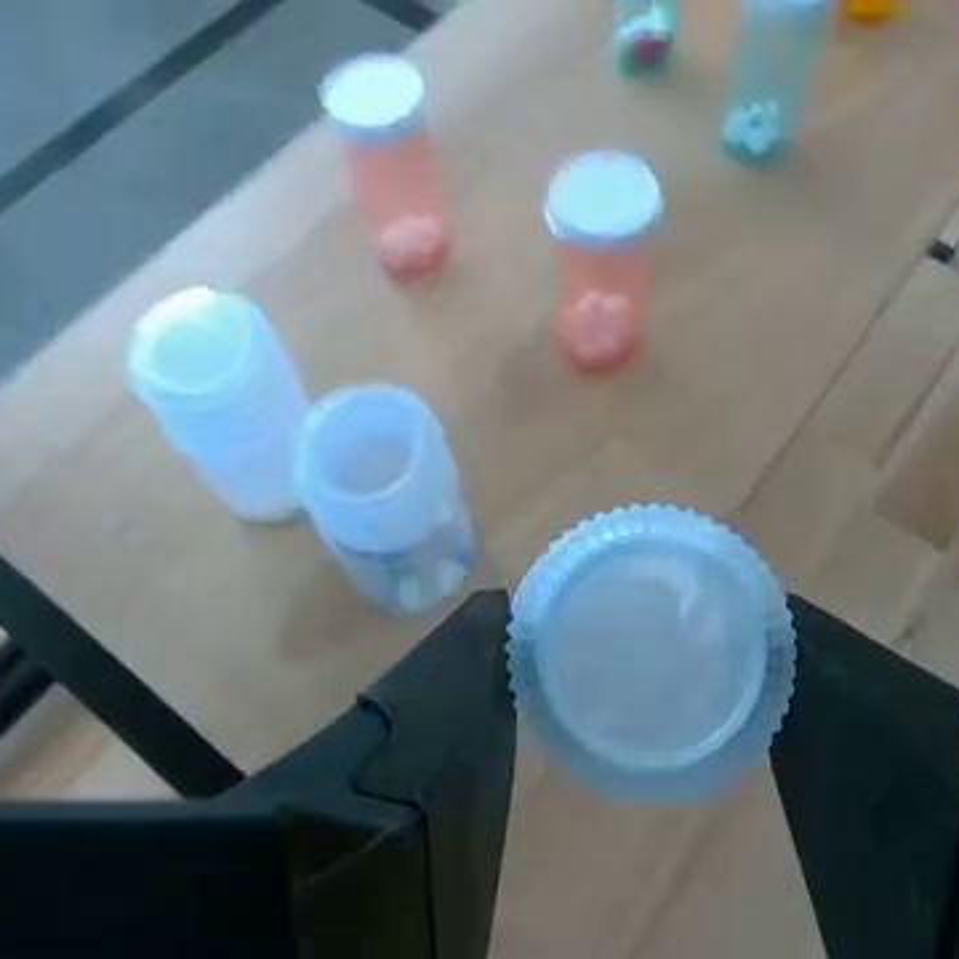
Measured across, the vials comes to 3.1 cm.
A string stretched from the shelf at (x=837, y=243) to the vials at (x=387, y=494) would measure 17.6 cm.
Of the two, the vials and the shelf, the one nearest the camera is the vials.
